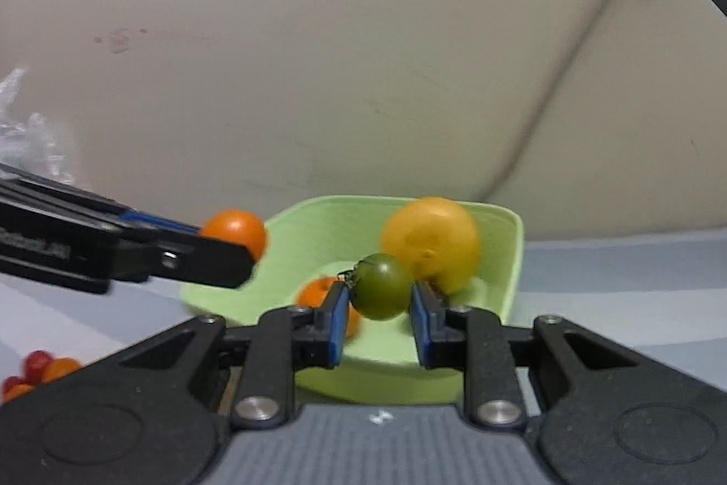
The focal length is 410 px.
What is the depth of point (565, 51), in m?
0.247
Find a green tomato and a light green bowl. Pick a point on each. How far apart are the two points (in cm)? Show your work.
Green tomato: pixel (379, 281), depth ≈ 13.4 cm
Light green bowl: pixel (325, 234), depth ≈ 30.6 cm
Gap in the image plane ≈ 3.9 cm
Depth gap = 30.6 - 13.4 = 17.2 cm
Straight-line distance = √(gap in the image plane² + depth gap²) = √(3.9² + 17.2²) = 17.6 cm
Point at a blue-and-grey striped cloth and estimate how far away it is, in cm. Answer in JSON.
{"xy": [660, 298], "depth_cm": 21.4}
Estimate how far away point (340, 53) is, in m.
0.289
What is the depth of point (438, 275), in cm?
22.1
